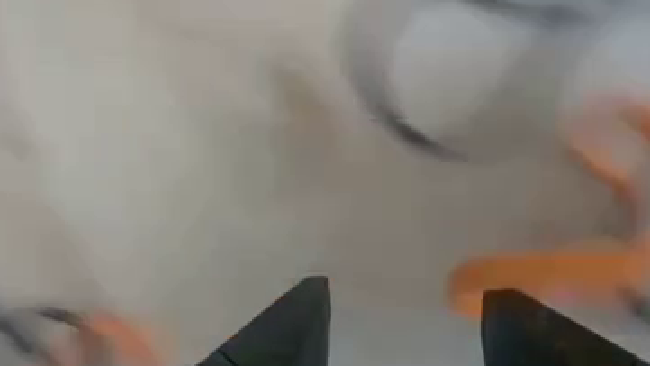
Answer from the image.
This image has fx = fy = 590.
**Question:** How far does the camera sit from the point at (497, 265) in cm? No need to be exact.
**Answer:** 12 cm

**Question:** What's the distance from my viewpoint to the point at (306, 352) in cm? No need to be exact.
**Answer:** 8 cm

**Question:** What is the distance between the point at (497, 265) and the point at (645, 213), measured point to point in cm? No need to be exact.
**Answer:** 3 cm

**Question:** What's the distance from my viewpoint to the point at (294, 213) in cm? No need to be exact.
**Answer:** 13 cm

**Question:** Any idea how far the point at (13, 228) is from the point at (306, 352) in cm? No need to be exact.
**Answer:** 11 cm

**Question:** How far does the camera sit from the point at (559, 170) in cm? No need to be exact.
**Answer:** 12 cm

